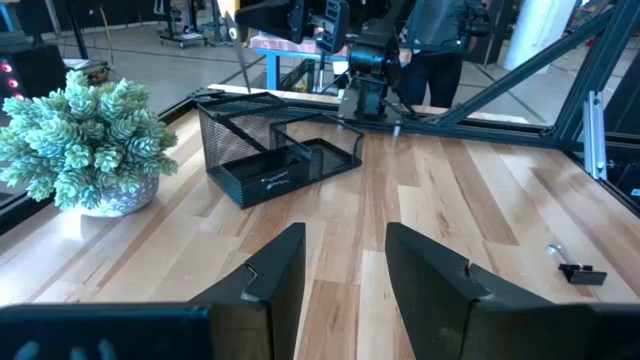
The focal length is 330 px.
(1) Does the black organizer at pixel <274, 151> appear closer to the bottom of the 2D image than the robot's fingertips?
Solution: No.
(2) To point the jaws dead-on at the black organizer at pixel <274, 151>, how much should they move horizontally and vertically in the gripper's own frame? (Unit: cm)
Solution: It's 7.9 cm left and 5.9 cm down.
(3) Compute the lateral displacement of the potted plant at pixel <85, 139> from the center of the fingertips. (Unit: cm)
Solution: Close to 22.2 cm left.
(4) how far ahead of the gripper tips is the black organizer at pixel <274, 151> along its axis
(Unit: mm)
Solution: I'd say 350 mm.
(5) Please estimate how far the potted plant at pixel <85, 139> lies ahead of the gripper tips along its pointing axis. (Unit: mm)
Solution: 185 mm ahead.
